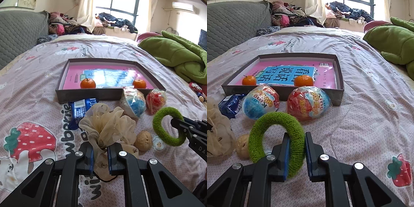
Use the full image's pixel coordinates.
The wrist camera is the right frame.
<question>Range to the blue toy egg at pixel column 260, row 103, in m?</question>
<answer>Roughly 0.161 m.</answer>
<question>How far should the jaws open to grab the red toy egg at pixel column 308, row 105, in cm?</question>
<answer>Approximately 7.3 cm.</answer>
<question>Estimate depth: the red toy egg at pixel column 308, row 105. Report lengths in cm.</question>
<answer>The camera is 16.1 cm from the red toy egg at pixel column 308, row 105.</answer>
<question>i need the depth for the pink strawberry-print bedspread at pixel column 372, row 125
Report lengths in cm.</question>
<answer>I'd say 16.6 cm.</answer>
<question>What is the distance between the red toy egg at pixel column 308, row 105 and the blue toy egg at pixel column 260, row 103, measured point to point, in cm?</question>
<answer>7.0 cm</answer>
